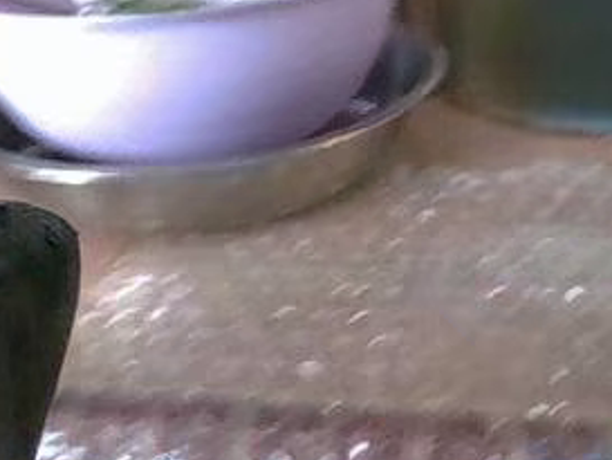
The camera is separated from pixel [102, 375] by 21.3 centimetres.
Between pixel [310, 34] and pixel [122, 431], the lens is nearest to pixel [122, 431].
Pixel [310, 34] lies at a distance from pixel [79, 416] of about 11.4 centimetres.
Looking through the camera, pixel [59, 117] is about 24.9 centimetres away.
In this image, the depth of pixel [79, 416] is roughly 20.4 centimetres.
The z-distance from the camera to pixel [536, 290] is 22.8 centimetres.
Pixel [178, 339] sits 22.2 centimetres from the camera.
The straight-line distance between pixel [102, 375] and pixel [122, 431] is 1.8 centimetres.
